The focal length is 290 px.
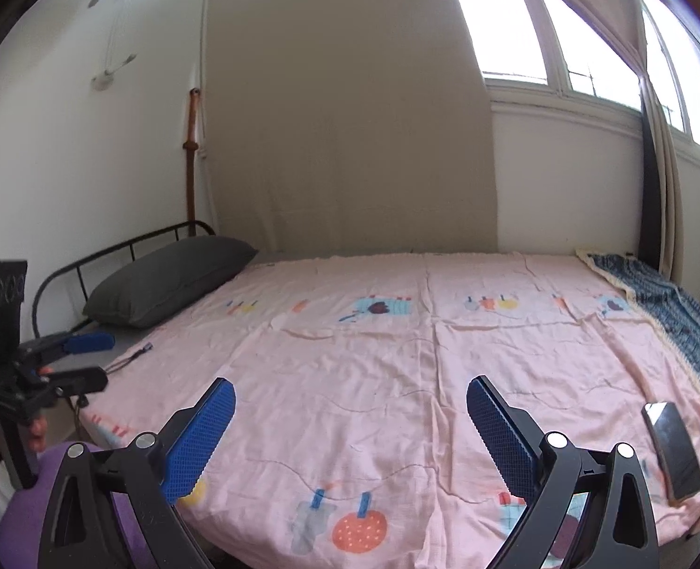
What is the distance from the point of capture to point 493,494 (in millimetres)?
186

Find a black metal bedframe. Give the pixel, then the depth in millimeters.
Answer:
[106,252], 737 millimeters

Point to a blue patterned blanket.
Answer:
(671, 311)

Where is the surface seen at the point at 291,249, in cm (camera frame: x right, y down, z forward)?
(-24.2, -14.8, 118.3)

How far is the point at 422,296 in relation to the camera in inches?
24.47

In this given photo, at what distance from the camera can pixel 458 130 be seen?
0.821 m

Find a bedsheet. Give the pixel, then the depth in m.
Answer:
[376, 362], 0.417 m

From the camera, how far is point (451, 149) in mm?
856

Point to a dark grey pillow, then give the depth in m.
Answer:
(171, 278), 0.684 m

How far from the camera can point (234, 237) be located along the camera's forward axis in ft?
4.120

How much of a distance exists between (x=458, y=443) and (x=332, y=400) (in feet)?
0.550

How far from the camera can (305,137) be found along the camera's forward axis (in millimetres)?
987

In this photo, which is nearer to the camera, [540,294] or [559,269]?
[540,294]

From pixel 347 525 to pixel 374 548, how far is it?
3.5 cm

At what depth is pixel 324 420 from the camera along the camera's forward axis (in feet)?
1.037

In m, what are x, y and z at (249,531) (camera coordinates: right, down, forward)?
(-0.090, 0.219, 0.175)

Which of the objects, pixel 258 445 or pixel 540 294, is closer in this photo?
pixel 258 445

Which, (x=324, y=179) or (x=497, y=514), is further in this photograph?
(x=324, y=179)

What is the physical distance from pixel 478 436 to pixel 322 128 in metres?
1.046

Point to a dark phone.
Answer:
(674, 456)

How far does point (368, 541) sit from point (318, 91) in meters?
1.194

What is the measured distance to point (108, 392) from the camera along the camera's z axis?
0.360m
